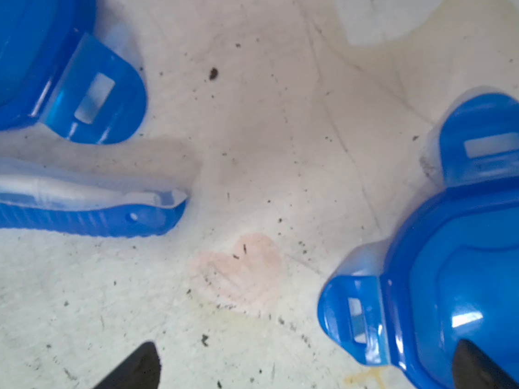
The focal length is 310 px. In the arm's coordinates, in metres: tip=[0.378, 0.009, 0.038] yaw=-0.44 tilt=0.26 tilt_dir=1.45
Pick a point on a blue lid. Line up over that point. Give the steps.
Blue lid: pixel (516, 272)
Spot straight below the gripper: (312, 296)
Error right in the picture ≈ 0.070 m
Error up in the picture ≈ 0.018 m
Picture right, in the arm's axes = (cos(yaw), sin(yaw)) = (cos(-0.44), sin(-0.44)) = (0.905, -0.426)
Picture up, in the arm's axes = (-sin(yaw), cos(yaw)) = (0.426, 0.905)
Move = error right × picture right + error up × picture up = 0.070 × (0.905, -0.426) + 0.018 × (0.426, 0.905) = (0.071, -0.014) m
Goal = tip + move = (0.378, 0.009) + (0.071, -0.014) = (0.449, -0.005) m
Distance to move = √(0.071² + (-0.014)²) = 0.072 m
Lined up to begin with (within 0.02 m)? 0.072 ≥ 0.02, so no
